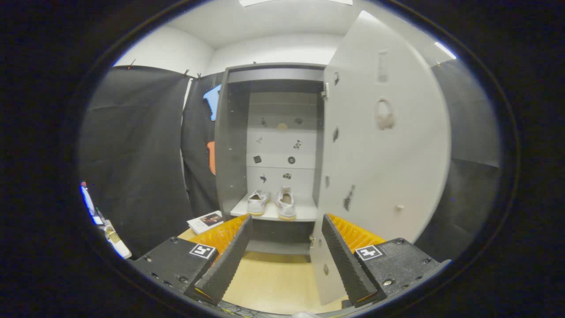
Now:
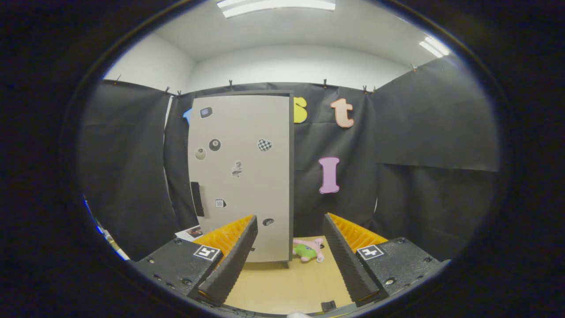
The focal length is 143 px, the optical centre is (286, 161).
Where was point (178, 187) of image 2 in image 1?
[195, 171]
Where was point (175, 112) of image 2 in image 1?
[194, 94]
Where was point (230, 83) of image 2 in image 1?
[254, 63]
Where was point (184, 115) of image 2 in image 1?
[204, 96]
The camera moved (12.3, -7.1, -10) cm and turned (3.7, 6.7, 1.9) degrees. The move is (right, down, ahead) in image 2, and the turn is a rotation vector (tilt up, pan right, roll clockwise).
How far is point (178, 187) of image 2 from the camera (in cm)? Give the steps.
Same point in image 1: (195, 171)
Lens distortion: too large to triangulate
Estimated depth ≈ 93.9 cm
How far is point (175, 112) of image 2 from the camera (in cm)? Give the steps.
Same point in image 1: (194, 94)
Lens distortion: too large to triangulate
Estimated depth ≈ 97.1 cm
